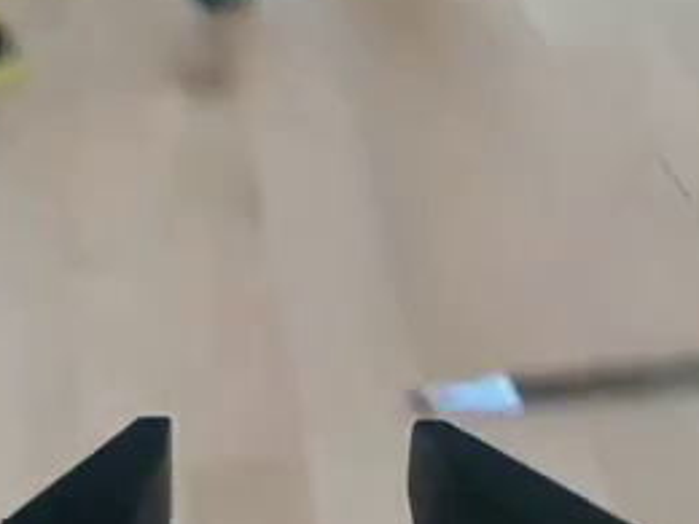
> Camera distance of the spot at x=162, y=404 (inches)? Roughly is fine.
13 in or so.
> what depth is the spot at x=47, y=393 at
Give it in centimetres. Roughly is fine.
Estimated at 35 cm.
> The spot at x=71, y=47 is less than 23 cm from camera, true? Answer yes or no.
No.
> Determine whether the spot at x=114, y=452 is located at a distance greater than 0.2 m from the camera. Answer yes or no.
No.
